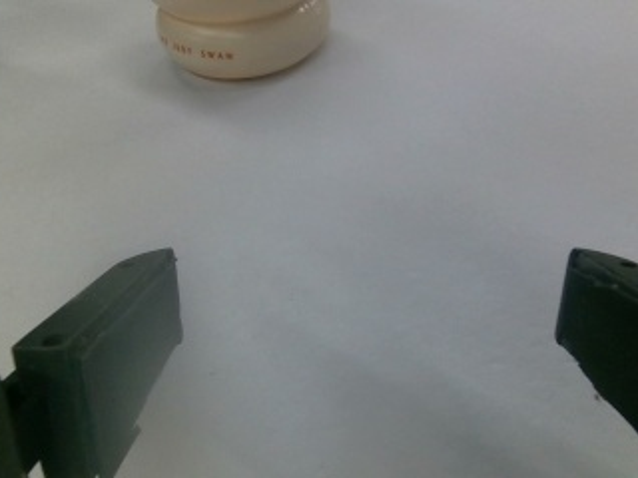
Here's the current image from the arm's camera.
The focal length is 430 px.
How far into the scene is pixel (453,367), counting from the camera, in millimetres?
~135 millimetres.

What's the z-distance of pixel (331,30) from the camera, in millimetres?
~279 millimetres.

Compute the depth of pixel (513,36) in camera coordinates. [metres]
~0.256 metres.

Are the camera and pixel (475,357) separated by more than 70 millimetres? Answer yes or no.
Yes.

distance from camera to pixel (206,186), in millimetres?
~196 millimetres.

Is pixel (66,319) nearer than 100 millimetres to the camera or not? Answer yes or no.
Yes.

